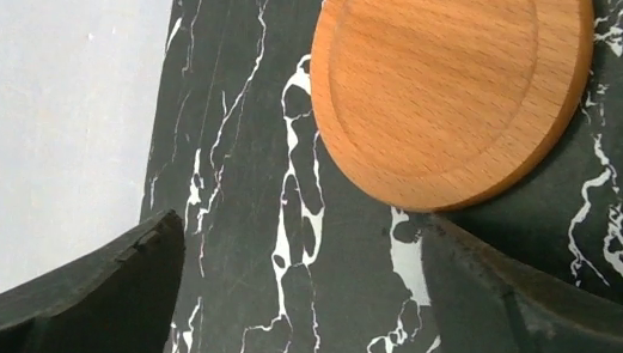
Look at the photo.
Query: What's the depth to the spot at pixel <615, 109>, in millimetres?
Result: 117
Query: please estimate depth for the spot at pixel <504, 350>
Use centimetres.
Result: 8.8
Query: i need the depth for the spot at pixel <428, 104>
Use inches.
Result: 5.7
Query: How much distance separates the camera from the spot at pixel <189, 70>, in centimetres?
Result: 24.9
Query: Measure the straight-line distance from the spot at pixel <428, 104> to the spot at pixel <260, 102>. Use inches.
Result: 3.3
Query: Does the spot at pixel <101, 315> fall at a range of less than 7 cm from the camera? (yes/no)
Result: no
